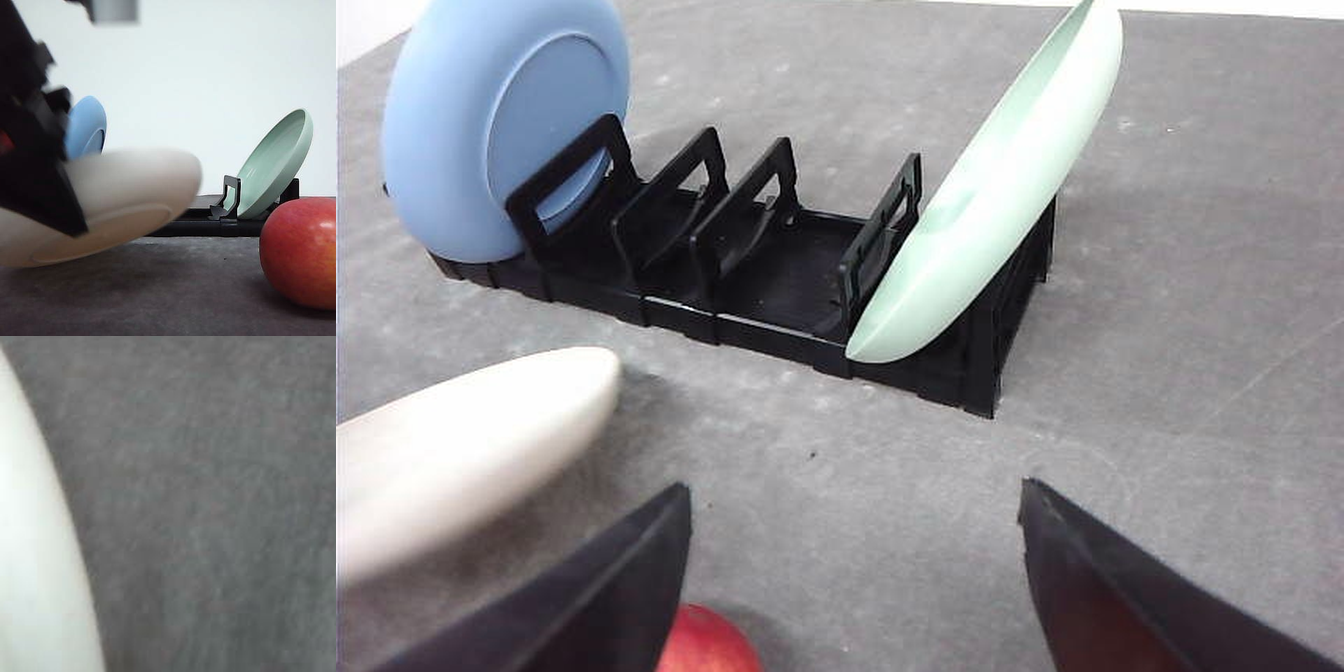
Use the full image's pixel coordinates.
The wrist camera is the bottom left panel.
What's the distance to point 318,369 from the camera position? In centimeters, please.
18.3 centimeters
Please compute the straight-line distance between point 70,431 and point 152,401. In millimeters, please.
26 millimeters
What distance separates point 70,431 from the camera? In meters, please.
0.203 meters
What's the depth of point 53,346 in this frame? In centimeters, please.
21.0 centimeters
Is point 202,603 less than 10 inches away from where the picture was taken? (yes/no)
yes
